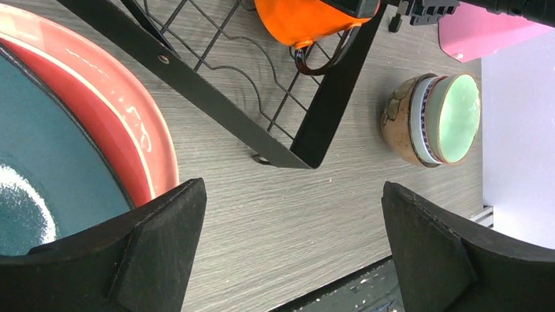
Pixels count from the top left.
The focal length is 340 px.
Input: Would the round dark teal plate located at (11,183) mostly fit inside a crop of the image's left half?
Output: yes
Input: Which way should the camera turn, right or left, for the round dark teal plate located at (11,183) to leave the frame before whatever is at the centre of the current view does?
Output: right
